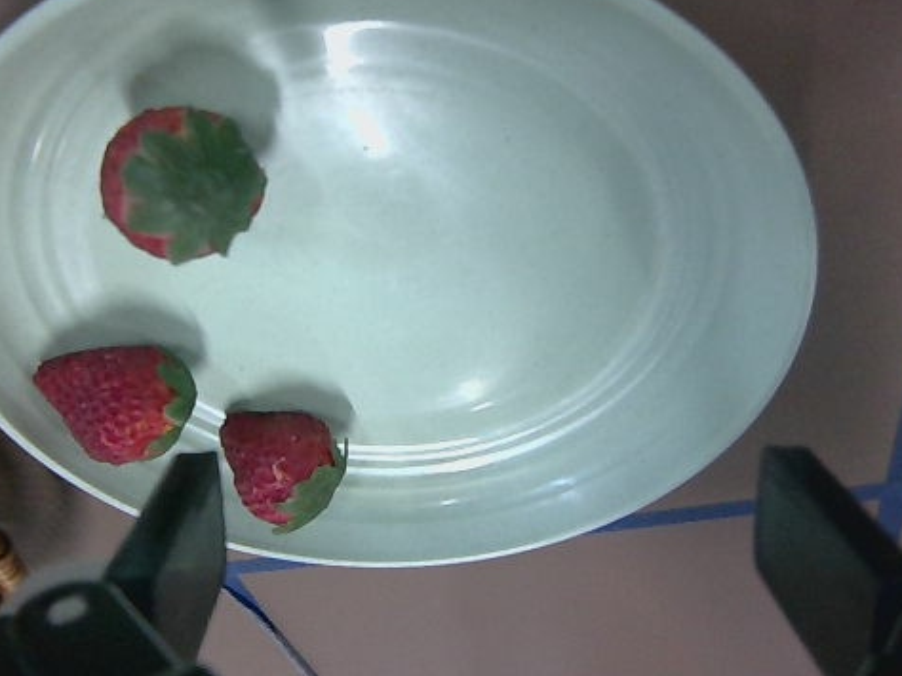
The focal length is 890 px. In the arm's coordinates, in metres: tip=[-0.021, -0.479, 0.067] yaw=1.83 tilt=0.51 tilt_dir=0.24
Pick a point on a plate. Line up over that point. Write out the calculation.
Plate: pixel (526, 259)
Where the gripper would land: (478, 234)
Offset right in the picture: about 0.012 m
Offset up in the picture: about -0.008 m
Picture right, in the arm's axes = (cos(yaw), sin(yaw)) = (cos(1.83), sin(1.83)) = (-0.256, 0.967)
Picture up, in the arm's axes = (-sin(yaw), cos(yaw)) = (-0.967, -0.256)
Move = offset right * picture right + offset up * picture up = 0.012 * (-0.256, 0.967) + (-0.008) * (-0.967, -0.256) = (0.005, 0.014) m
Target = tip + move = (-0.021, -0.479) + (0.005, 0.014) = (-0.016, -0.465) m
Distance to move = sqrt(0.005^2 + 0.014^2) = 0.015 m
Lined up to begin with (within 0.02 m)? 0.015 < 0.02, so yes
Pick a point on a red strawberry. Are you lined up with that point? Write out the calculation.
Red strawberry: pixel (124, 400)
Where the gripper would land: (478, 234)
Offset right in the picture: about -0.086 m
Offset up in the picture: about -0.035 m
Picture right, in the arm's axes = (cos(yaw), sin(yaw)) = (cos(1.83), sin(1.83)) = (-0.256, 0.967)
Picture up, in the arm's axes = (-sin(yaw), cos(yaw)) = (-0.967, -0.256)
Move = offset right * picture right + offset up * picture up = -0.086 * (-0.256, 0.967) + (-0.035) * (-0.967, -0.256) = (0.056, -0.074) m
Target = tip + move = (-0.021, -0.479) + (0.056, -0.074) = (0.035, -0.553) m
Distance to move = sqrt(0.056^2 + (-0.074)^2) = 0.093 m
Lined up (within 0.02 m)? 0.093 >= 0.02, so no
